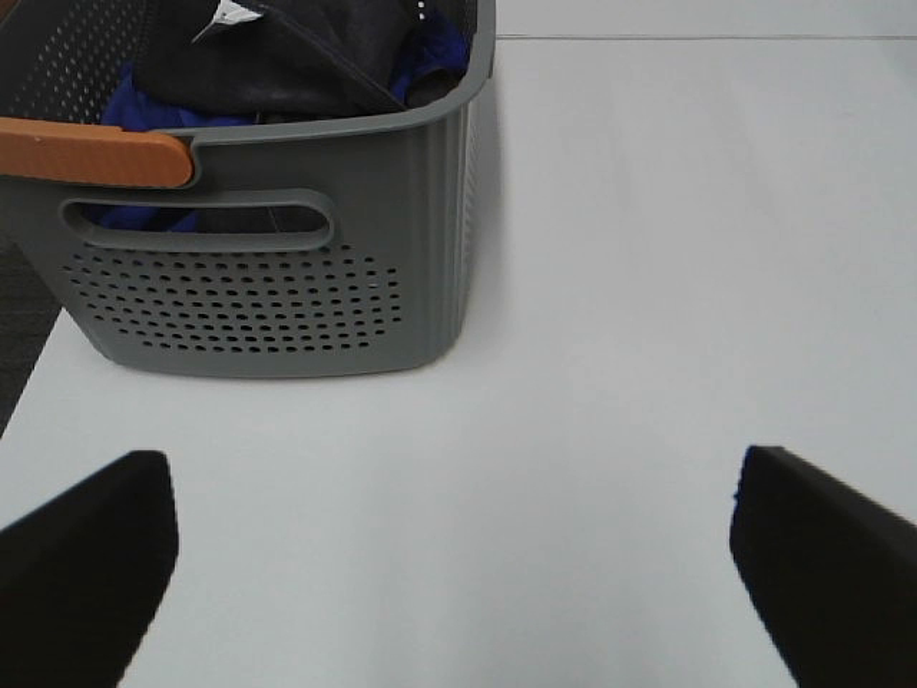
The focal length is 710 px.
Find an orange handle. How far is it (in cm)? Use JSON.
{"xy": [93, 151], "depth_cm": 28.2}
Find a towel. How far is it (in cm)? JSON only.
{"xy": [294, 59], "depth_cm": 43.2}
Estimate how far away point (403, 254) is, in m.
0.350
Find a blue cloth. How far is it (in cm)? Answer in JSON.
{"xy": [136, 101], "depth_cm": 46.6}
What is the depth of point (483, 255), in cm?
50.6
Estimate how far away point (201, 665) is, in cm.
33.3
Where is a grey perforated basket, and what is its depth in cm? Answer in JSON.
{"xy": [274, 301], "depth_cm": 36.9}
